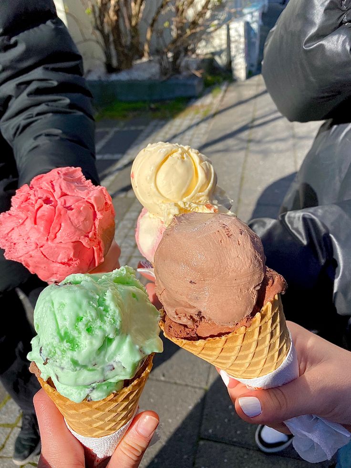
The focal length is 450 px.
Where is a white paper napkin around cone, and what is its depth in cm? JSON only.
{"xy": [102, 442], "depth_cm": 28.8}
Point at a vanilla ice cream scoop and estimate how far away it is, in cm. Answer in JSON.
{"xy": [176, 182], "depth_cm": 30.2}
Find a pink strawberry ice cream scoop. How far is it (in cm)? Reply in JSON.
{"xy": [148, 234], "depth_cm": 32.7}
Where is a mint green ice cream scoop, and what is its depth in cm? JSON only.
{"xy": [93, 333], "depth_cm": 23.9}
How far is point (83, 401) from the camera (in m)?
0.258
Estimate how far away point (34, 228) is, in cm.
28.6
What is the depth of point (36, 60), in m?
0.362
